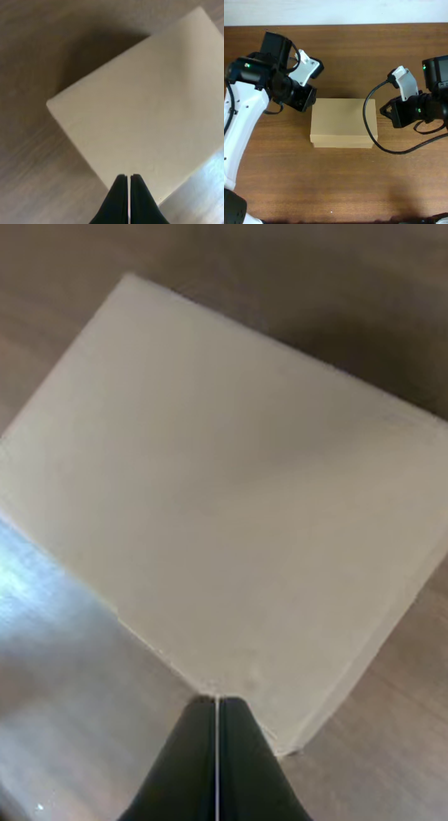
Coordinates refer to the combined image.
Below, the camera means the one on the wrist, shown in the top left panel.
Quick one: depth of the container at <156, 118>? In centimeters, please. 20.6
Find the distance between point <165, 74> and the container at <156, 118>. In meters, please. 0.047
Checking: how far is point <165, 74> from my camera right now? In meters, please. 0.207
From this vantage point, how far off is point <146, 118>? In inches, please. 8.0
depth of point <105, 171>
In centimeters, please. 19.6
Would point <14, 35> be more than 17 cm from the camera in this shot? yes
